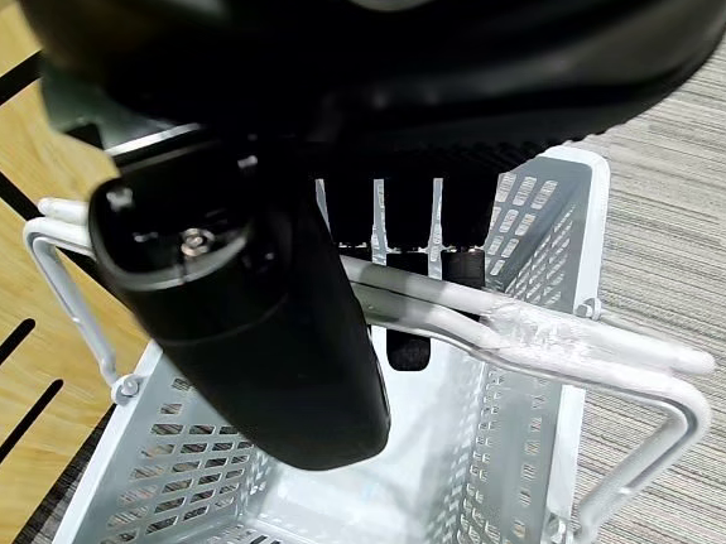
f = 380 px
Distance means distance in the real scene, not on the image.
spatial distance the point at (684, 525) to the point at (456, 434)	388 mm
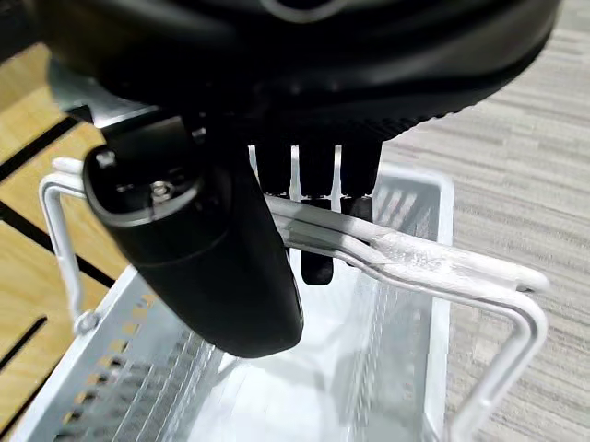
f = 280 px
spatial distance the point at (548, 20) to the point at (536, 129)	1217 mm
